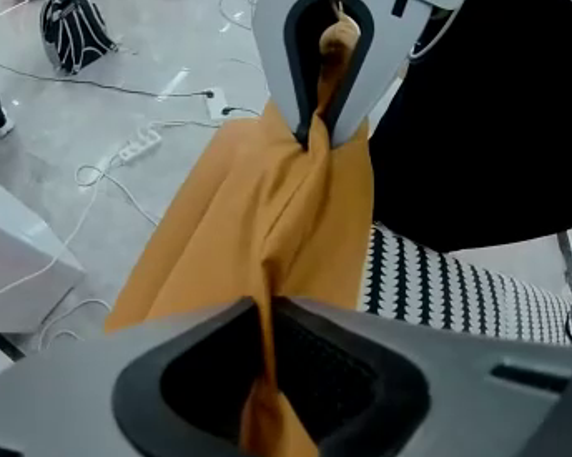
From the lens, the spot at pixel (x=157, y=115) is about 97 cm away.
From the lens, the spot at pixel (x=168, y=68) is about 108 cm away.
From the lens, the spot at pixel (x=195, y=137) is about 98 cm away.
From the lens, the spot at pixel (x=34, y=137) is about 79 cm away.
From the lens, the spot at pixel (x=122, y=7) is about 120 cm away.
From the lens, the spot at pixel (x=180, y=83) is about 106 cm away.
